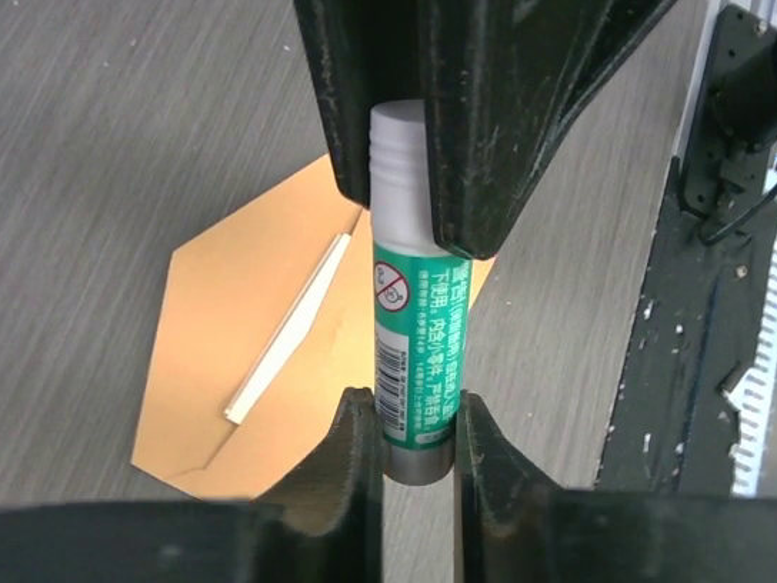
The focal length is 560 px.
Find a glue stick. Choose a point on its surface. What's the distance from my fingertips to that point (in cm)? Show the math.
Where the fingertips would meet: pixel (419, 403), depth ≈ 14.9 cm
Glue stick: pixel (420, 280), depth ≈ 10.3 cm
Forward = object depth − fingertip depth = 10.3 − 14.9 = -4.6 cm
Right of the fingertips ≈ 0.1 cm
Down from the fingertips ≈ -2.8 cm
Distance = √(forward² + right² + down²) = √((-4.6)² + 0.1² + (-2.8)²) = 5.4 cm
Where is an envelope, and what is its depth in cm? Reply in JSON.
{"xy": [236, 277], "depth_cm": 32.8}
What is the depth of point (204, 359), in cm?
31.6
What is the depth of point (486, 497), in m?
0.080
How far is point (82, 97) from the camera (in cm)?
32.3
